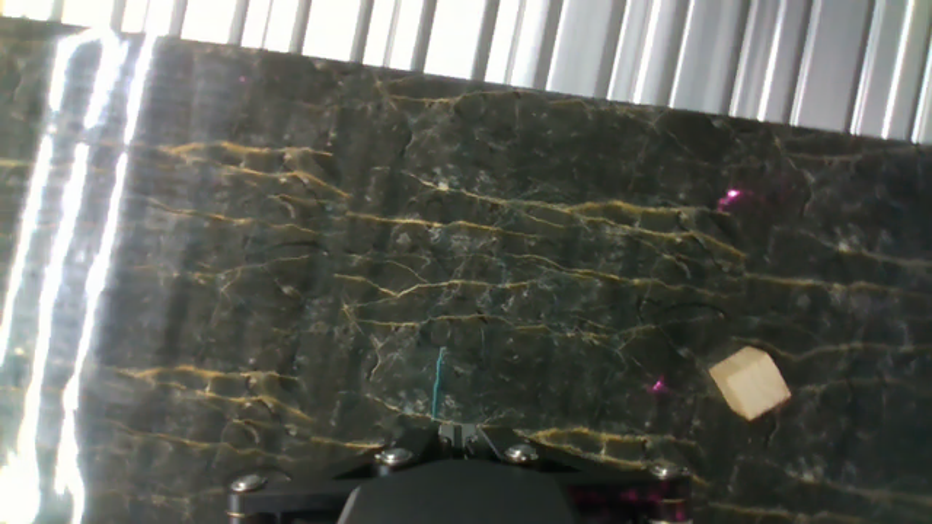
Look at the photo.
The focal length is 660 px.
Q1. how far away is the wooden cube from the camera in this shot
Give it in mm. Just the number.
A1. 379

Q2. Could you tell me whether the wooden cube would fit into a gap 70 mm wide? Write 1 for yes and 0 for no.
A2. 1

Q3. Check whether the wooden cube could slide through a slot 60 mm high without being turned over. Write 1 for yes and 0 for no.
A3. 1

